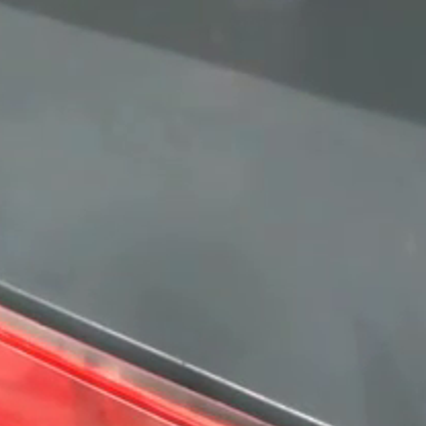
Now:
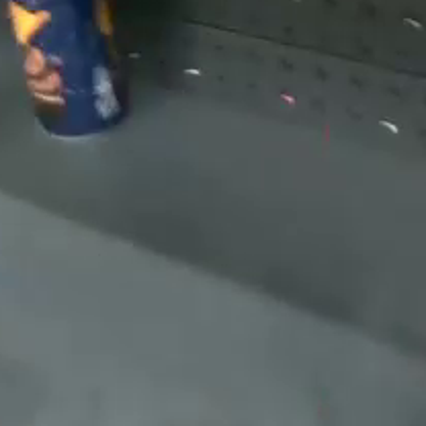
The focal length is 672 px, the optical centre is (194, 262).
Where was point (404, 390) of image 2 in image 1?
out of view
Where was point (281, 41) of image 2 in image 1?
out of view
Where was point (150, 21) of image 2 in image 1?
out of view
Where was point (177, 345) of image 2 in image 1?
out of view
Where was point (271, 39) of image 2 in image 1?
out of view
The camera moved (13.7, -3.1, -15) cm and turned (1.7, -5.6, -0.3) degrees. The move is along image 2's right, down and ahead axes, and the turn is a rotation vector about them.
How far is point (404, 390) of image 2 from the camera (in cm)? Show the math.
Same point in image 1: out of view, so can't triangulate
Depth by eye: about 32.8 cm
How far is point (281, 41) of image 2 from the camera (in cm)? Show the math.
Same point in image 1: out of view, so can't triangulate
Depth by eye: about 46.5 cm
